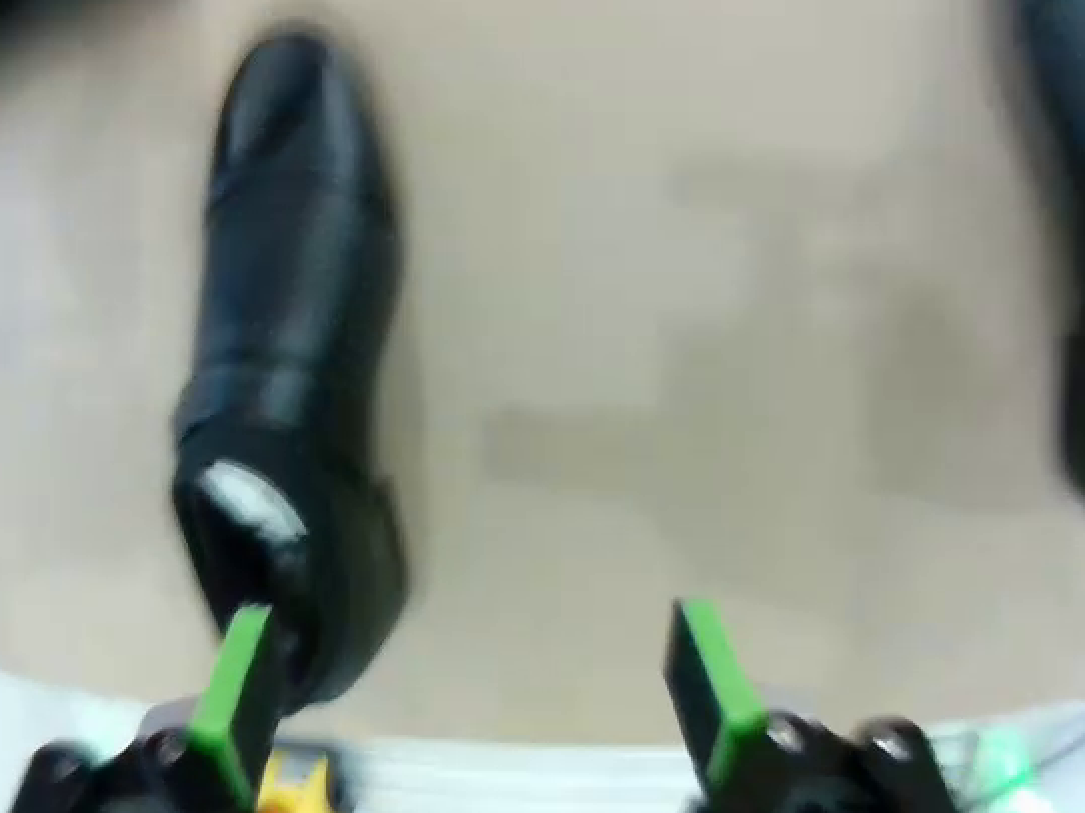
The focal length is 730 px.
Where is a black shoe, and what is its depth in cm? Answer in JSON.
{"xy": [286, 514], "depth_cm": 23.5}
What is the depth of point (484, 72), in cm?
26.9
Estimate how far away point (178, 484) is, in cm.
24.8
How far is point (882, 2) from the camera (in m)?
0.218
